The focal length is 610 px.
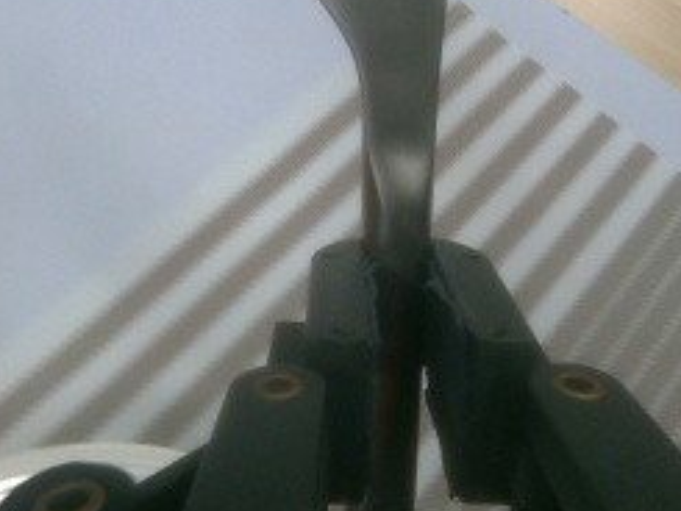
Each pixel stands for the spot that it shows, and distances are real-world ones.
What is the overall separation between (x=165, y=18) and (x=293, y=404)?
275 millimetres

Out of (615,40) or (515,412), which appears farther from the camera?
(615,40)

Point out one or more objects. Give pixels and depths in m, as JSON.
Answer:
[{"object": "cutlery", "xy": [384, 68], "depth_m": 0.082}]

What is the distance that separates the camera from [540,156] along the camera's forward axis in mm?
284

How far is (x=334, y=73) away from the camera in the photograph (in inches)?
11.40

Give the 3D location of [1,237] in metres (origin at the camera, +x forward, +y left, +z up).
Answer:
(0.248, 0.140, 0.008)

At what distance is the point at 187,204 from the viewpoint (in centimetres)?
26.1

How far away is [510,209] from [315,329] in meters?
0.215

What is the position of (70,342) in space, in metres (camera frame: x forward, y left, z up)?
(0.236, 0.105, -0.034)

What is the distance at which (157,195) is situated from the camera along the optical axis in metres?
0.261

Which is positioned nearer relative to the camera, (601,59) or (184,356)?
(184,356)

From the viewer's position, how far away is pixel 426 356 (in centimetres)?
9.0

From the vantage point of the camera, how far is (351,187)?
10.61 inches

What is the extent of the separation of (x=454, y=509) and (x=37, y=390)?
16.3 cm

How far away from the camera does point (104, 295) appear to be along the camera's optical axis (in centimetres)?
24.4

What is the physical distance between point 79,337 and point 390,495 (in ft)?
0.584

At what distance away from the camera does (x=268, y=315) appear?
24.7 cm

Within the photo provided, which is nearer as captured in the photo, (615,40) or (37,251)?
(37,251)
